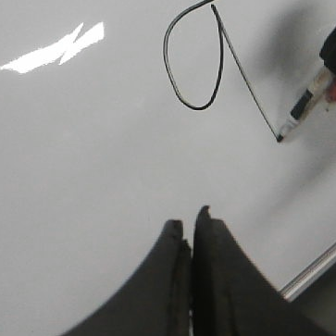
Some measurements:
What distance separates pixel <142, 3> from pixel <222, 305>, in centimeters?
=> I'd say 33.0cm.
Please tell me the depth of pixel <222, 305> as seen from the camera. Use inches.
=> I'd estimate 3.3in.
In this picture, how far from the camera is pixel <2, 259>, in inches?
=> Roughly 13.7in from the viewpoint.
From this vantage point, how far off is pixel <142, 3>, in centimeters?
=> The camera is 37.0cm from pixel <142, 3>.
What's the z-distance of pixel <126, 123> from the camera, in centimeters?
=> The camera is 37.6cm from pixel <126, 123>.
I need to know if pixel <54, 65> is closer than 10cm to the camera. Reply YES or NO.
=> NO.
